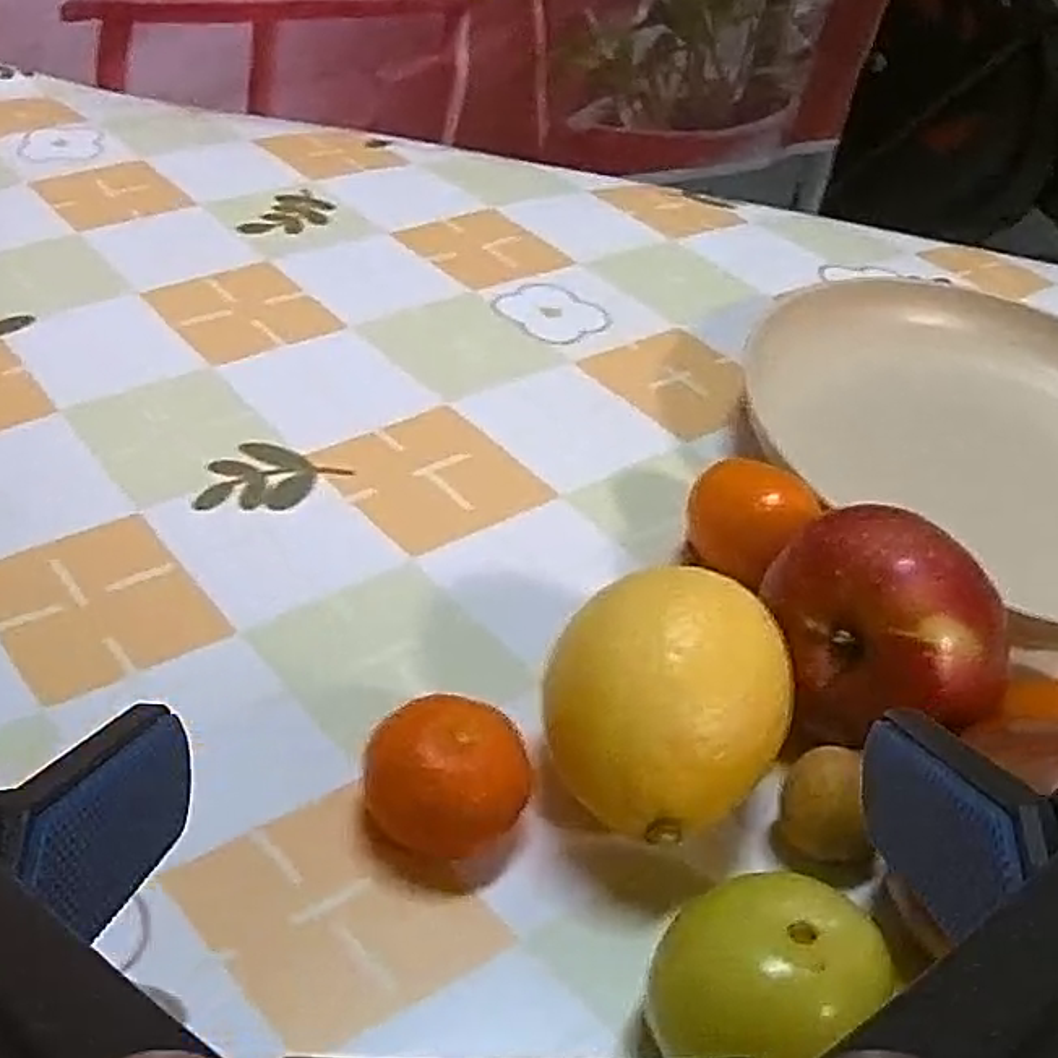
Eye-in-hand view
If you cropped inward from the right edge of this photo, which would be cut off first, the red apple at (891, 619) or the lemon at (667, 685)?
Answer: The red apple
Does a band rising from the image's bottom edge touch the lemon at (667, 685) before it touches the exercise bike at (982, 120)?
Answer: Yes
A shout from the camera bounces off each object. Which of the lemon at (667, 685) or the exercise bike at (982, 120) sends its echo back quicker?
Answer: The lemon
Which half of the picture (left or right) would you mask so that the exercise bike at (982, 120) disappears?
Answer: Right
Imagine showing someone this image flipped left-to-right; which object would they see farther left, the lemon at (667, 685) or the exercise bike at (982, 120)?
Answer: The exercise bike
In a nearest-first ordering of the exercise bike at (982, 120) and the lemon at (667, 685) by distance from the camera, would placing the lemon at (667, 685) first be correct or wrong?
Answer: Correct
